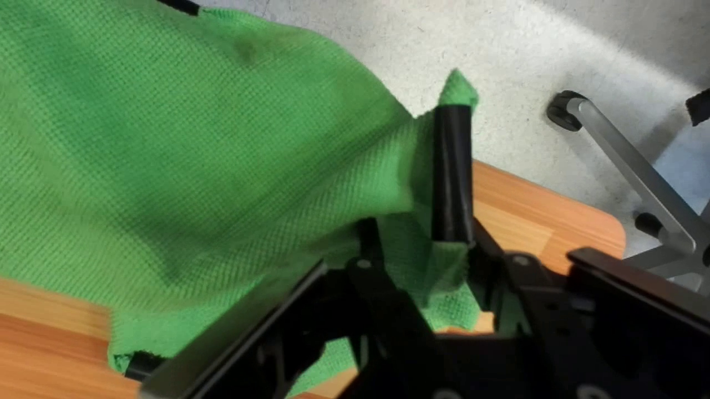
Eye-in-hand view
* **true length of the black strip:** 5 centimeters
* **farthest of the black strip and the cloth:** the cloth
